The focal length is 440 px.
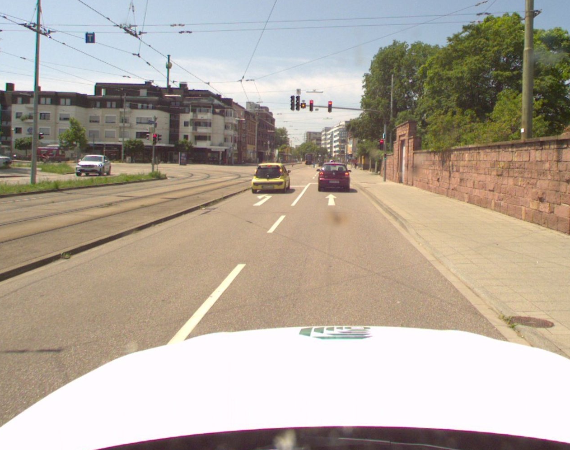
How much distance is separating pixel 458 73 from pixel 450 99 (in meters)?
2.18

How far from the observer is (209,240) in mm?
8935

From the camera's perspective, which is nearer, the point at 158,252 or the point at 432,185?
the point at 158,252

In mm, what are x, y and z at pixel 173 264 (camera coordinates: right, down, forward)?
(-1618, 548, 6961)

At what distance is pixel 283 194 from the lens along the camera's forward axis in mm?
19817

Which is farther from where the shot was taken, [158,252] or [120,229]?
[120,229]

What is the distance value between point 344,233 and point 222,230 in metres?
2.71

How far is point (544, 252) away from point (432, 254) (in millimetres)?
1778

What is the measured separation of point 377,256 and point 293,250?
1466 mm

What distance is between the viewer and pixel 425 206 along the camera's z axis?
1322 cm

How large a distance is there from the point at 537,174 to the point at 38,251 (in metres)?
9.92

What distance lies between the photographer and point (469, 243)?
7.71m

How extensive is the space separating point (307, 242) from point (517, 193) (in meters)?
5.85

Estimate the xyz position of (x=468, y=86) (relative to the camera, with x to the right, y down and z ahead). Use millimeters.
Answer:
(12173, -8973, 26836)

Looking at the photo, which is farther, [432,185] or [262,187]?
[262,187]

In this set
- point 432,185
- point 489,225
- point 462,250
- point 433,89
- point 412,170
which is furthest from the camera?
point 433,89

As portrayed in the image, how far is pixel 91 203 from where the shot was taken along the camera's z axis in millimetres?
15117

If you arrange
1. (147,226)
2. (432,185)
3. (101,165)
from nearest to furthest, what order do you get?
(147,226)
(432,185)
(101,165)

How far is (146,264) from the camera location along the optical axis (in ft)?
23.1

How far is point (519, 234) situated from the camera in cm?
841

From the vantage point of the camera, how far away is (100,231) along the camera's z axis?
9718 mm

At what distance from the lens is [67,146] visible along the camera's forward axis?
73713 millimetres

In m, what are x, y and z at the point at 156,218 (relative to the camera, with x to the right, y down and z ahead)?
(-3.20, -0.23, 11.74)
